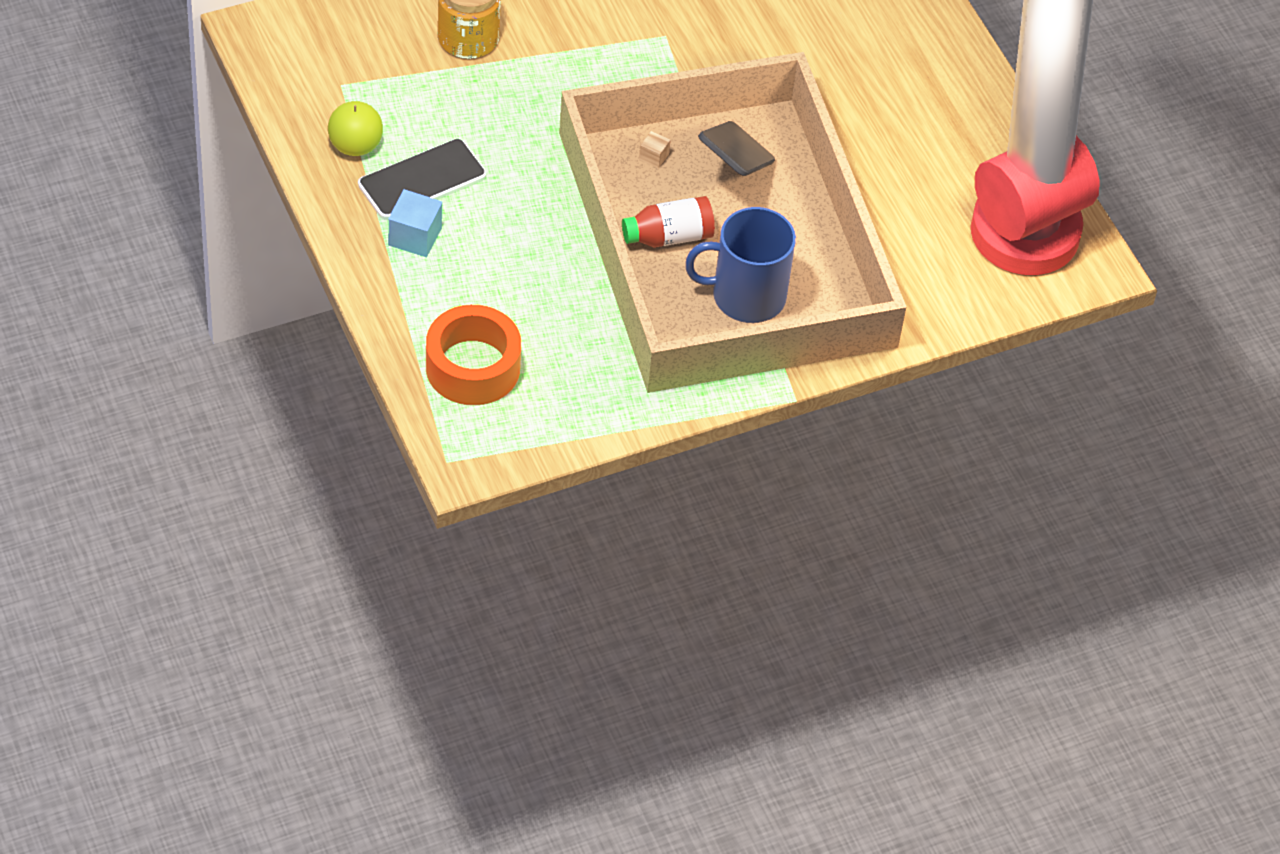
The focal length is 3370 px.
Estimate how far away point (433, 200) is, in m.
3.90
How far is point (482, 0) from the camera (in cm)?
403.3
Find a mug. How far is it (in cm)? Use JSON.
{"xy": [750, 264], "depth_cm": 380.0}
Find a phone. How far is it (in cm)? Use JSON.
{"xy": [736, 148], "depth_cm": 394.4}
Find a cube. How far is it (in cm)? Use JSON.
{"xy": [415, 223], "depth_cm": 388.2}
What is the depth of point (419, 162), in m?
3.99
